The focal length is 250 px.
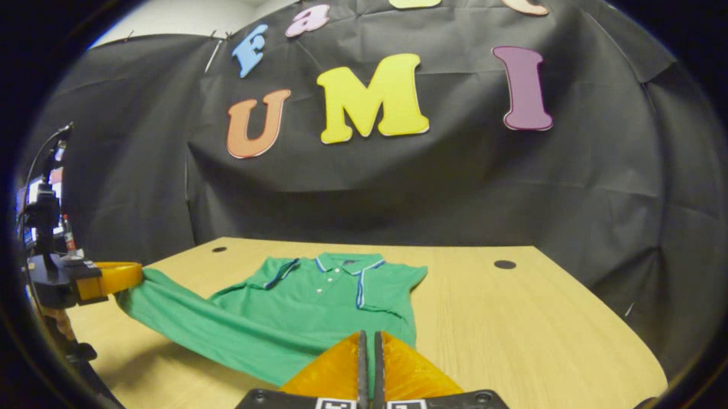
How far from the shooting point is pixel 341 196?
763mm

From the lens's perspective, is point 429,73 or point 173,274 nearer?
point 173,274

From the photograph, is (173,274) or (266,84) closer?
(173,274)

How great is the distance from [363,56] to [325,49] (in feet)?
0.61

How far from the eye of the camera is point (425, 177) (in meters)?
0.67

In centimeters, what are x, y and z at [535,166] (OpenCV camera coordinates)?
(46.6, -13.3, 53.8)

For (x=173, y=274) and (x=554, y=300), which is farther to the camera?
(x=173, y=274)

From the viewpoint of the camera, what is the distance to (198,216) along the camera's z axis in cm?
96.6

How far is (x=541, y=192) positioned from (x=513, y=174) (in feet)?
0.34

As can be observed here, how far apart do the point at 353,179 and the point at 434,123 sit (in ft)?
1.01

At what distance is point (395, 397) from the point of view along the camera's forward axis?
6.3 cm

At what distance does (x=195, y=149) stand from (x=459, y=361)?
50.41 inches

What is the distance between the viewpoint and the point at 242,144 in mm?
869

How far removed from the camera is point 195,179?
3.126ft

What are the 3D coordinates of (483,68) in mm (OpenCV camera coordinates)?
(326, -454, 522)

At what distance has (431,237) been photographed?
2.286ft

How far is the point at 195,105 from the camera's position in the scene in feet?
3.06

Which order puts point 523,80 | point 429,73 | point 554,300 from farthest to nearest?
point 429,73 > point 523,80 > point 554,300

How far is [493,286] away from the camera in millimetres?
390

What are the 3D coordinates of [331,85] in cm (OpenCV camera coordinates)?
(-11.4, -46.4, 73.1)

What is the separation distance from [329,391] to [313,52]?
41.01 inches

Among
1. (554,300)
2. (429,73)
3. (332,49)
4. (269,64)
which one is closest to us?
(554,300)

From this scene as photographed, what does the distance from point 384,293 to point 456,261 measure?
239 millimetres
